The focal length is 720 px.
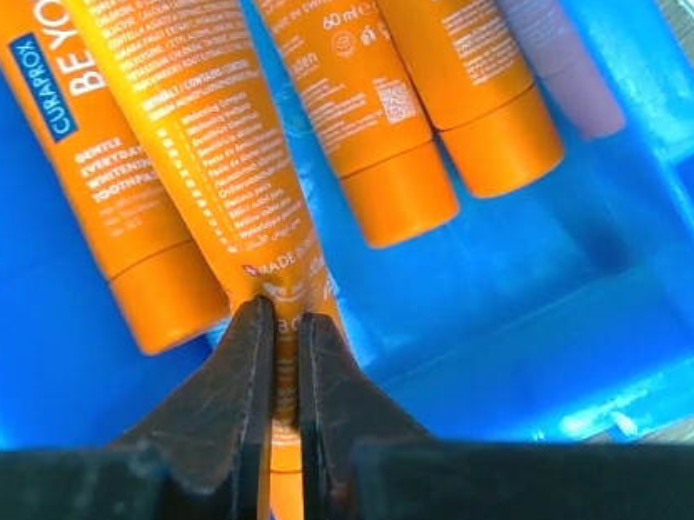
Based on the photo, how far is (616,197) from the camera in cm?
20.1

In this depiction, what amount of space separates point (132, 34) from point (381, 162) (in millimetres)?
89

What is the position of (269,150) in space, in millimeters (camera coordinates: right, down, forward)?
(-15, -21, 135)

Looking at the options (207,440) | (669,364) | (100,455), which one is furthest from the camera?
(669,364)

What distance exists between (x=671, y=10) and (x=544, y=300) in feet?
0.302

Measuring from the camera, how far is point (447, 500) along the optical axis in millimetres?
33

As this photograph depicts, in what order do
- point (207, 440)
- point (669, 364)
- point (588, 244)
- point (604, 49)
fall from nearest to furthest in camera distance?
point (207, 440) < point (604, 49) < point (669, 364) < point (588, 244)

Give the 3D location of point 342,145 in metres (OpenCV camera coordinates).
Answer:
(-0.001, -0.032, 0.199)

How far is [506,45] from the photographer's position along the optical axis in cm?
18.8

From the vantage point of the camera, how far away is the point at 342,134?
0.198 metres

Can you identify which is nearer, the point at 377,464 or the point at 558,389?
the point at 377,464

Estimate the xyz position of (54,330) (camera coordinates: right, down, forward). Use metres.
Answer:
(-0.072, 0.017, 0.173)

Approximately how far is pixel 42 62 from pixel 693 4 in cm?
21.2

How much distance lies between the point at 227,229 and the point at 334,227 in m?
0.105

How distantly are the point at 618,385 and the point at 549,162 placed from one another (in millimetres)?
60

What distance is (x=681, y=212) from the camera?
4.57 inches

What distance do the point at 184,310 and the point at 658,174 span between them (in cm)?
12.2

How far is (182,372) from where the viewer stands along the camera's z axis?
214 millimetres

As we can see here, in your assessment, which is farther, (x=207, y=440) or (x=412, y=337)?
(x=412, y=337)

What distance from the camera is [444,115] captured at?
0.640 feet

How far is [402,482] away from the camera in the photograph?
3.3cm

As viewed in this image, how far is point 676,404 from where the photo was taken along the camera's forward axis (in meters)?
0.176
